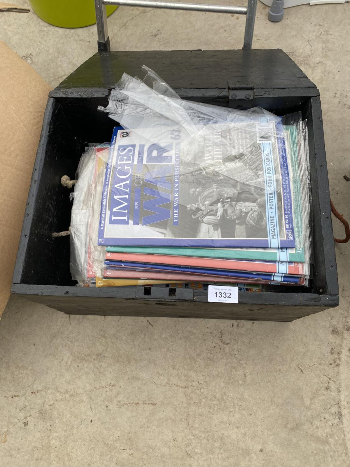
Work out how long the magazine cover at (187, 277) is. (Unit: cm) Leave out the unit.

30.0

